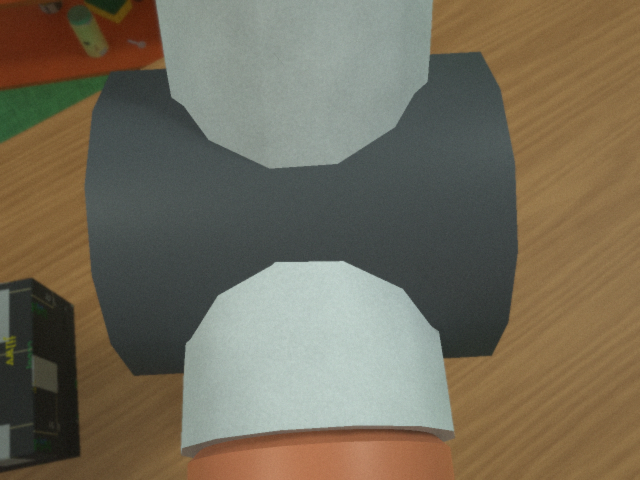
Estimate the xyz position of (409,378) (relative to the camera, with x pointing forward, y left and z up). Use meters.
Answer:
(0.139, -0.021, -0.032)

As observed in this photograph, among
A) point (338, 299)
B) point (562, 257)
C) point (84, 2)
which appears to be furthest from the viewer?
point (84, 2)

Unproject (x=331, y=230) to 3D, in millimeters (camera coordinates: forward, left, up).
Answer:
(144, -3, 2)

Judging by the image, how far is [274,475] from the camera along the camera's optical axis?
12.7 cm

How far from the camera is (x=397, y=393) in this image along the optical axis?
136mm

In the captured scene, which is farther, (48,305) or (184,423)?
(48,305)

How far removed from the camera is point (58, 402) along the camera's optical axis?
0.419m

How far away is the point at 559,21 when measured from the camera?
0.577 metres

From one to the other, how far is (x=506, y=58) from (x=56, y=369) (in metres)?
0.466

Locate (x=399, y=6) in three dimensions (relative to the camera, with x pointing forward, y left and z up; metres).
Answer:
(0.134, -0.018, 0.052)

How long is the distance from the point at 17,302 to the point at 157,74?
303 millimetres

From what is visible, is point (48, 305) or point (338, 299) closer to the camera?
point (338, 299)

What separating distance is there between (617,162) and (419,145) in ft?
1.457

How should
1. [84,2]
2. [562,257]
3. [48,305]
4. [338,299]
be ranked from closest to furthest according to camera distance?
[338,299] < [48,305] < [562,257] < [84,2]

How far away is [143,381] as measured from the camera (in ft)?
1.507

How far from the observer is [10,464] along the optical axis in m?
0.400

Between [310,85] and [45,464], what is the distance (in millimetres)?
413

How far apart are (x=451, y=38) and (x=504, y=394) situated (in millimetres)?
331

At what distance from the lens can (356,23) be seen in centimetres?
13.1

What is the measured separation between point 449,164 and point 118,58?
5.605 ft

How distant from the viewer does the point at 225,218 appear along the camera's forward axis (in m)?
0.144

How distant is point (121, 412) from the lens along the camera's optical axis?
45.1 cm

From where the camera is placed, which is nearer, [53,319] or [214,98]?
[214,98]
